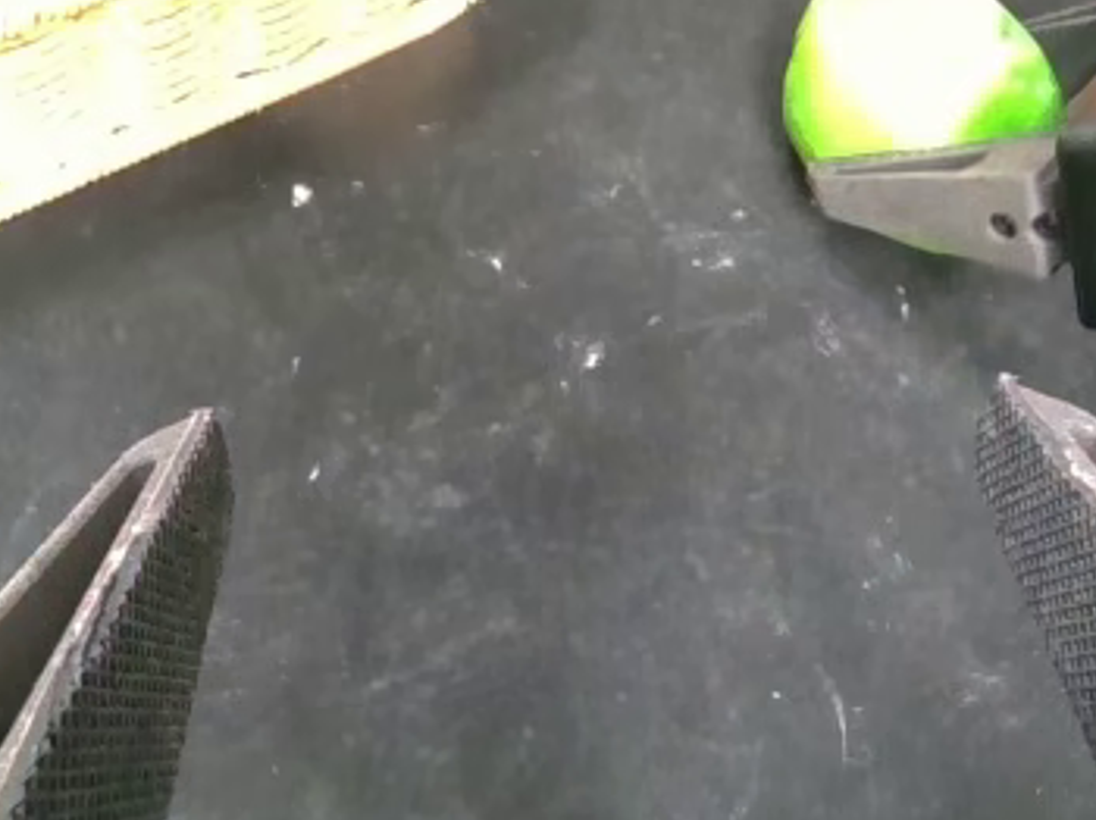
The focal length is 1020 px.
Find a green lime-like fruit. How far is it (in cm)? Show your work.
Pixel: (922, 73)
Edges: (789, 72), (1035, 43)
Span in the image = √((1035 − 789)² + (72 − 43)²) = 248 px
True span ≈ 6.2 cm
Depth = focal length × true span / span in the image = 1020 × 6.2 / 248 = 25.5 cm
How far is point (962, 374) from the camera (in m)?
0.30
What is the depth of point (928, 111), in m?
0.26
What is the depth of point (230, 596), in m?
0.24
